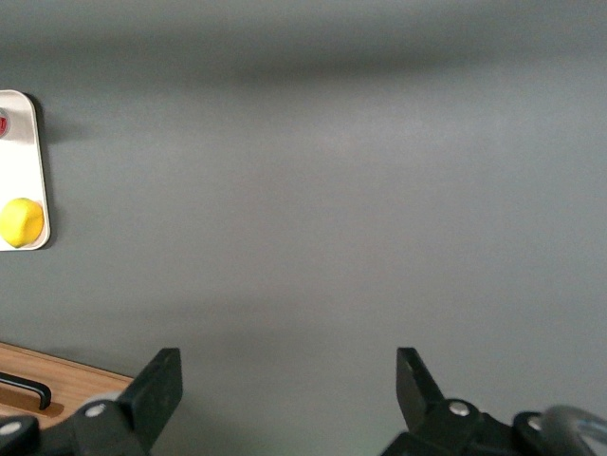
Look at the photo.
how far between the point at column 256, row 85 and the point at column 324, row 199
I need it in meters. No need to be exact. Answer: Roughly 0.21 meters
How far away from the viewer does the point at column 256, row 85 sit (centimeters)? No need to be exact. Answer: Roughly 60 centimeters
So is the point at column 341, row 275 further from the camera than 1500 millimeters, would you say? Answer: No
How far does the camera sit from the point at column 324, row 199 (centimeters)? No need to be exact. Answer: Roughly 62 centimeters
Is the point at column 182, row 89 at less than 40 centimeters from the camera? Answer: No
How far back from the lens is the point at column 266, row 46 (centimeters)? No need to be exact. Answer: Roughly 59 centimeters
